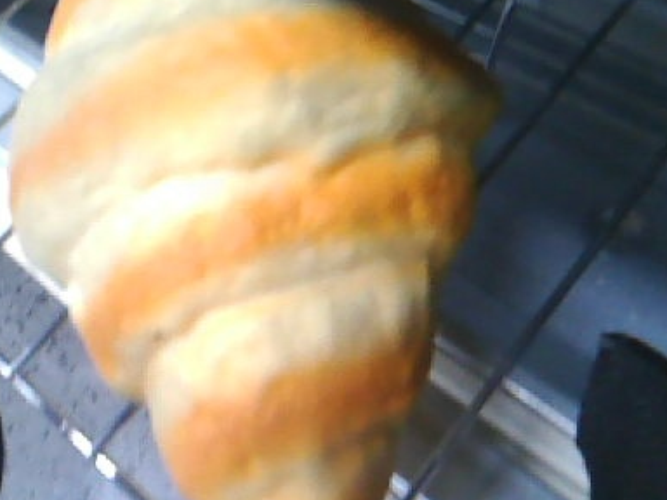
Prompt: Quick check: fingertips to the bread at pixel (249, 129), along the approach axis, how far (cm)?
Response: 2.1 cm ahead.

